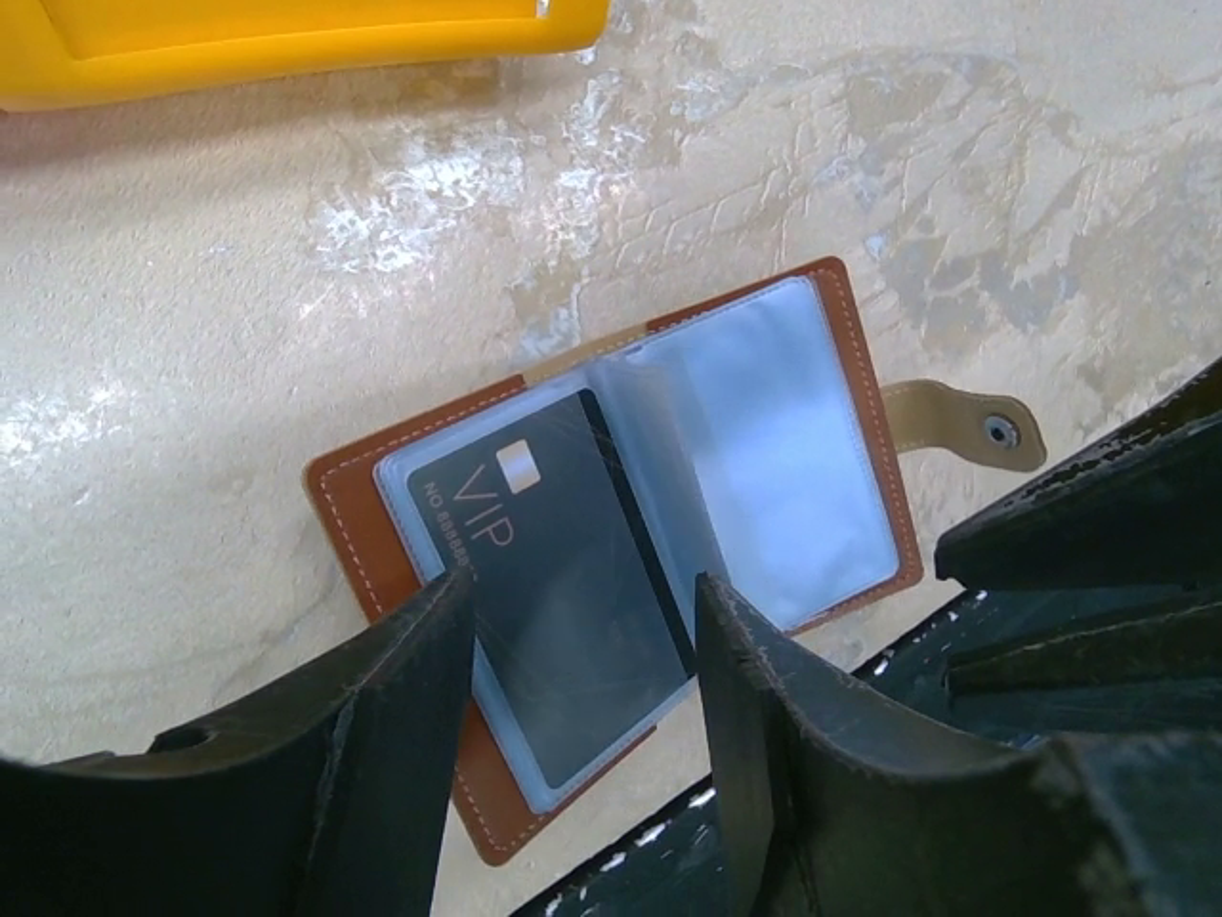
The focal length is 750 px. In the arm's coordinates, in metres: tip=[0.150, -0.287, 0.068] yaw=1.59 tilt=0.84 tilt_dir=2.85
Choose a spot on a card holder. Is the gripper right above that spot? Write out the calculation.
Card holder: at (669, 377)
Where the gripper would land: (545, 561)
Offset right in the picture ≈ 0.036 m
Offset up in the picture ≈ 0.044 m
Picture right, in the arm's axes = (cos(yaw), sin(yaw)) = (cos(1.59), sin(1.59)) = (-0.019, 1.000)
Picture up, in the arm's axes = (-sin(yaw), cos(yaw)) = (-1.000, -0.019)
Move = offset right × picture right + offset up × picture up = 0.036 × (-0.019, 1.000) + 0.044 × (-1.000, -0.019) = (-0.045, 0.035) m
Target = tip + move = (0.150, -0.287) + (-0.045, 0.035) = (0.105, -0.252) m
Distance to move = √((-0.045)² + 0.035²) = 0.057 m
Lined up (within 0.02 m)? 0.057 ≥ 0.02, so no
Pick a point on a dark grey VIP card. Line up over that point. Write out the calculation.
Dark grey VIP card: at (531, 507)
Where the gripper would land: (545, 561)
Offset right in the picture ≈ -0.004 m
Offset up in the picture ≈ 0.012 m
Picture right, in the arm's axes = (cos(yaw), sin(yaw)) = (cos(1.59), sin(1.59)) = (-0.019, 1.000)
Picture up, in the arm's axes = (-sin(yaw), cos(yaw)) = (-1.000, -0.019)
Move = offset right × picture right + offset up × picture up = -0.004 × (-0.019, 1.000) + 0.012 × (-1.000, -0.019) = (-0.012, -0.004) m
Target = tip + move = (0.150, -0.287) + (-0.012, -0.004) = (0.138, -0.291) m
Distance to move = √((-0.012)² + (-0.004)²) = 0.013 m
Already lined up (within 0.02 m)? 0.013 < 0.02, so yes
